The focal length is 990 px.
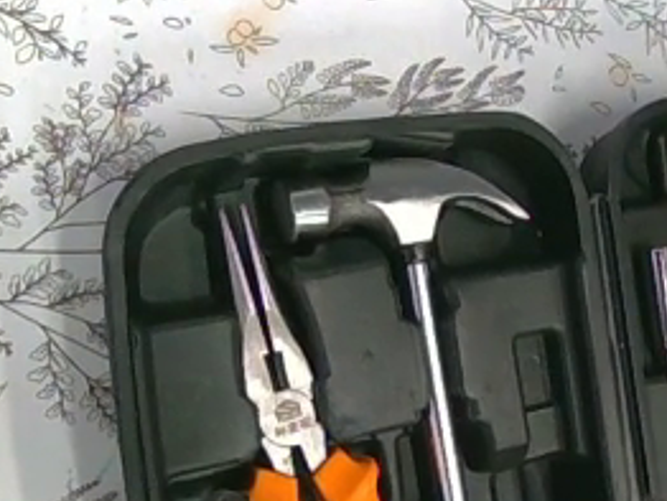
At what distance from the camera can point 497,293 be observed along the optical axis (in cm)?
29.0

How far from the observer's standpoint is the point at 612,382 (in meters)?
0.295

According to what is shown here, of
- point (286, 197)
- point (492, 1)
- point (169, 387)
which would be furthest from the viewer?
point (492, 1)

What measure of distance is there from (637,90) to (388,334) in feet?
0.459

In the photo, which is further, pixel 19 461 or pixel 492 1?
pixel 492 1

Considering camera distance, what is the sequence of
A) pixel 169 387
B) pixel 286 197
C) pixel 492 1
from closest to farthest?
pixel 169 387
pixel 286 197
pixel 492 1

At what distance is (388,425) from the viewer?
27.6 centimetres

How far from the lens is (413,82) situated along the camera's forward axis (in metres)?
0.318

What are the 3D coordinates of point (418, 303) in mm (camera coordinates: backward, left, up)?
(-286, -25, -16)

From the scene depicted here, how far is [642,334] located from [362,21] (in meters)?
0.134

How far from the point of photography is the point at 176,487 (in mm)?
254

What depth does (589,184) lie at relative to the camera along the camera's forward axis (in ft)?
1.022

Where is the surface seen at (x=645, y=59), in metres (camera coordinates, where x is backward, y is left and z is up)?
(-0.350, -0.110, 0.067)

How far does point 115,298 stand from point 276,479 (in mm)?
64

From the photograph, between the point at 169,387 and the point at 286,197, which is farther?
the point at 286,197

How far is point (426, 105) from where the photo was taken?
1.046 feet

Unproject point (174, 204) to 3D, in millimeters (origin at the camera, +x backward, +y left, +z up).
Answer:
(-272, 41, 11)

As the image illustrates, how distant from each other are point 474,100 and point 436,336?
8.5 centimetres

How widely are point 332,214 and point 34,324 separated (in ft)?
0.277

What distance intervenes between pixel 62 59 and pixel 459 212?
0.116 metres

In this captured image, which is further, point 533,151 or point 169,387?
point 533,151

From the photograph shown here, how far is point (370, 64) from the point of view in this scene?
0.314 metres

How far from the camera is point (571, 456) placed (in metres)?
0.300
